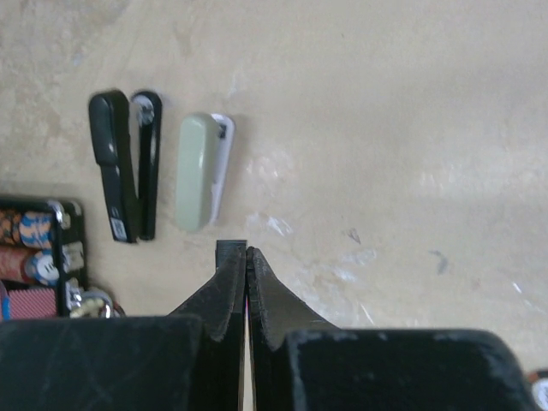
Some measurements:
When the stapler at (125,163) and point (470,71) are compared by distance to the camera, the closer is point (470,71).
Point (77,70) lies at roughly 39.1 centimetres from the camera.
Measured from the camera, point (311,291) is 34.2 centimetres away.
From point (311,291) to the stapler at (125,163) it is 20.6 centimetres.
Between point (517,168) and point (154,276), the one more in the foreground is point (517,168).
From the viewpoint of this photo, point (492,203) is 29.1 centimetres away.
